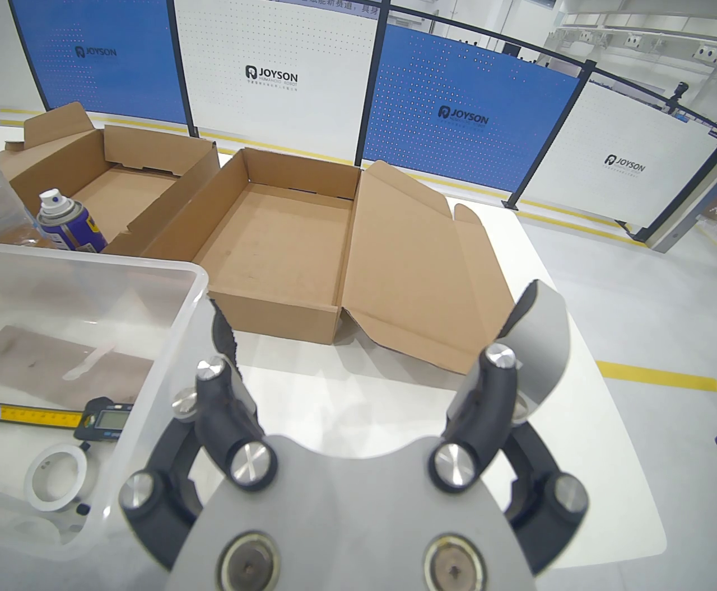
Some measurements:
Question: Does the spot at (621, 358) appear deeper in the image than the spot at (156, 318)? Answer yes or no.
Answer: yes

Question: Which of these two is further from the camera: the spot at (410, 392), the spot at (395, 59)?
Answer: spot at (395, 59)

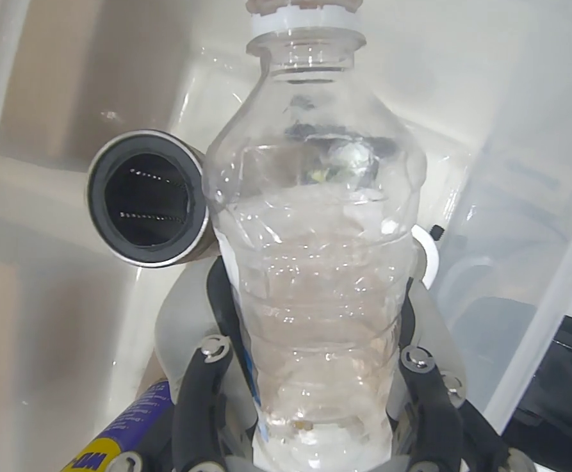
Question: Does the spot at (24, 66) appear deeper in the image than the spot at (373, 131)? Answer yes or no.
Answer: yes

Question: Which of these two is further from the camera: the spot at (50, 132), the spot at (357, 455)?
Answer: spot at (50, 132)

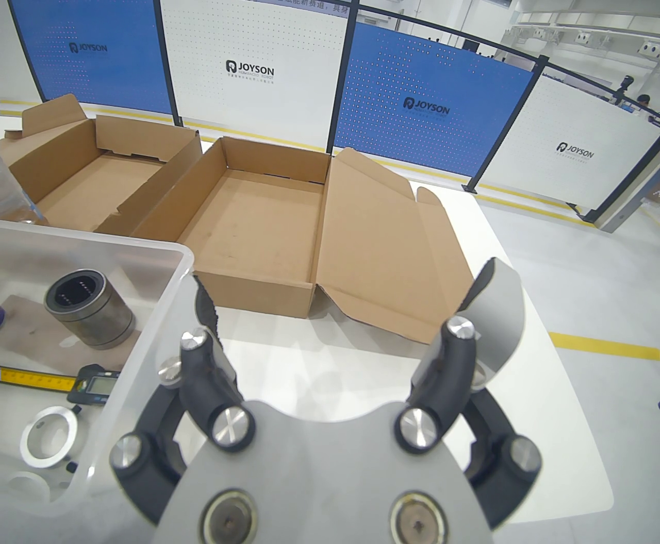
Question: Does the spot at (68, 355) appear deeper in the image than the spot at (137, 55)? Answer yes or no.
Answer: no

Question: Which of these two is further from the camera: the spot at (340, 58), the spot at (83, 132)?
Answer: spot at (340, 58)

